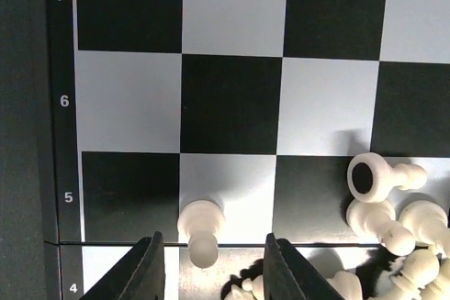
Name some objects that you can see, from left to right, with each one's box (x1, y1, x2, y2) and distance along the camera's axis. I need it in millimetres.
white chess piece: [177, 200, 226, 269], 115 mm
white chess piece: [346, 200, 415, 256], 115 mm
white chess piece: [347, 152, 427, 203], 109 mm

